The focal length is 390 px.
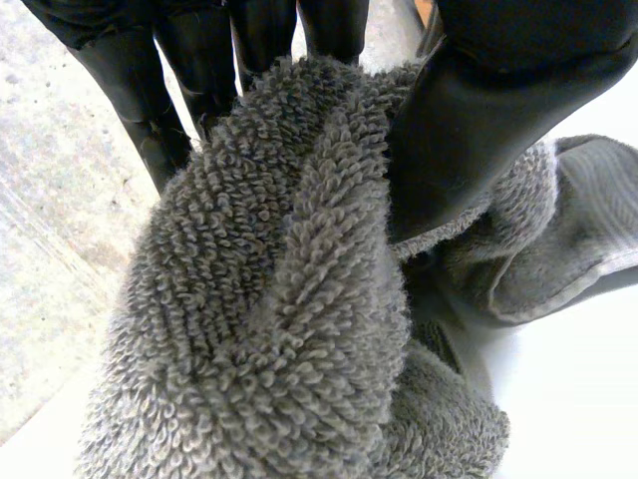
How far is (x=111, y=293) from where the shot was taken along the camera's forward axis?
582mm

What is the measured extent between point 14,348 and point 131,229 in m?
0.216

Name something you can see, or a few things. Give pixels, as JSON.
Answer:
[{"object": "grey terry towel", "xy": [278, 299]}]

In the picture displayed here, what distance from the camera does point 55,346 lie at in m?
0.531

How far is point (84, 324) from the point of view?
556mm

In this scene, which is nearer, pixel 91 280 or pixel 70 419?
pixel 70 419

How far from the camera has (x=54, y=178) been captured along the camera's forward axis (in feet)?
1.788

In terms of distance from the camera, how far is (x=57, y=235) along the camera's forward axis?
1.778 feet

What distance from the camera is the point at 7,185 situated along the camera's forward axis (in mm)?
509

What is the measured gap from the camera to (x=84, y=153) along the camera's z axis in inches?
22.54

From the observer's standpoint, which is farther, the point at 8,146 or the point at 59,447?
the point at 8,146

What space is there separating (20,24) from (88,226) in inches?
11.23

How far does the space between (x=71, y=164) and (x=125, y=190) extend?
0.079 metres

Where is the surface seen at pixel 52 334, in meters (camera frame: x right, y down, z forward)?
(-0.366, 0.126, 0.530)

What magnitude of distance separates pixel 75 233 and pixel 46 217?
4.1 centimetres

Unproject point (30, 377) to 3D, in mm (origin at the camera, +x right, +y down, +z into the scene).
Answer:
(-381, 178, 510)

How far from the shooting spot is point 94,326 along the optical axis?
22.24 inches
